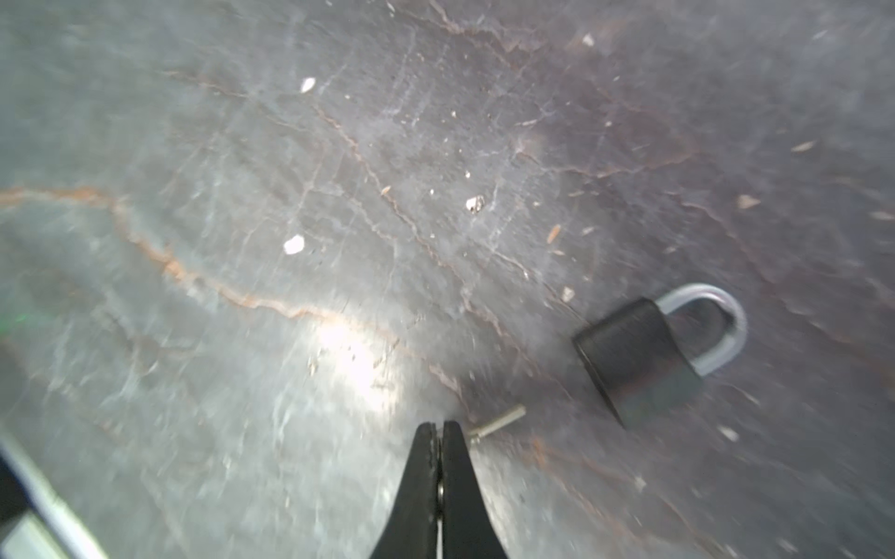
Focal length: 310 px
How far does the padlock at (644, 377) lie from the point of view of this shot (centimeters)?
10.2
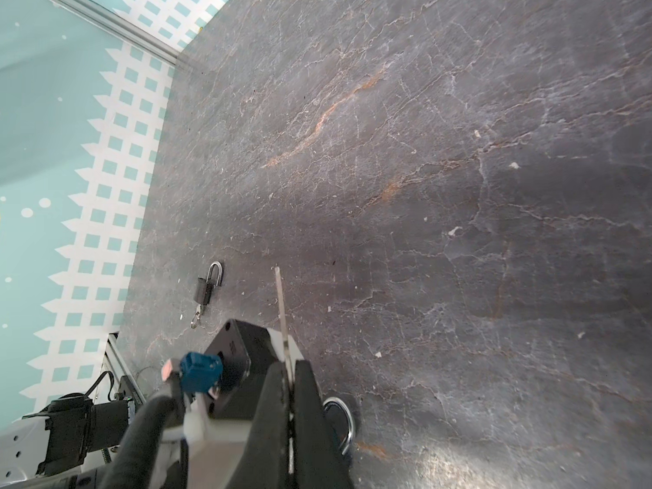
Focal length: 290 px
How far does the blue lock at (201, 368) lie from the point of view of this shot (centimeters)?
12.5
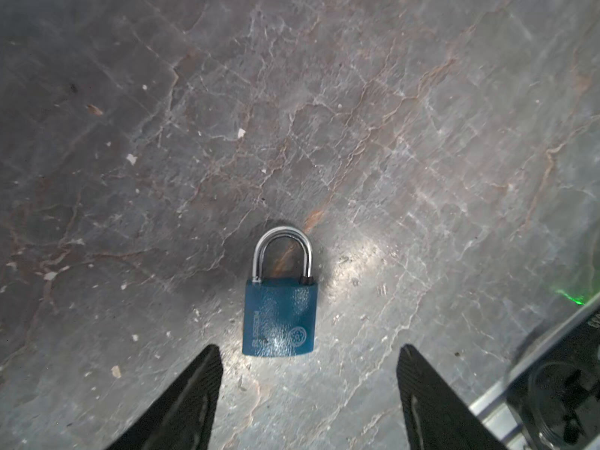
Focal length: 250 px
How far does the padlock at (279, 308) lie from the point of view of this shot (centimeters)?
12.5
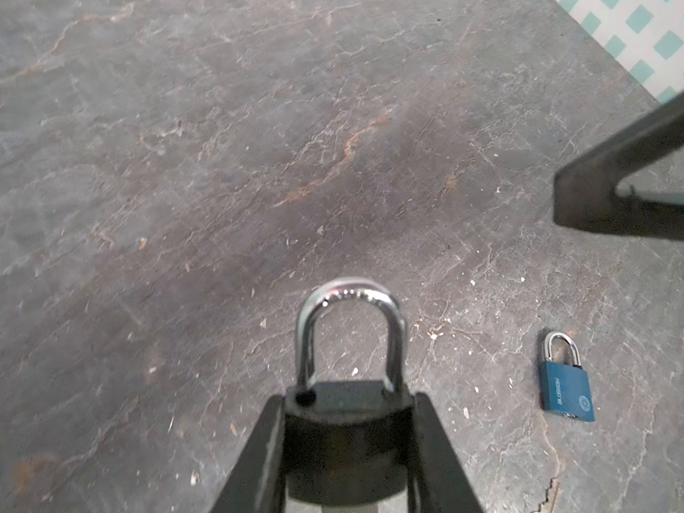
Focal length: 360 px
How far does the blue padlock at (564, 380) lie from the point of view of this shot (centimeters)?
28.1
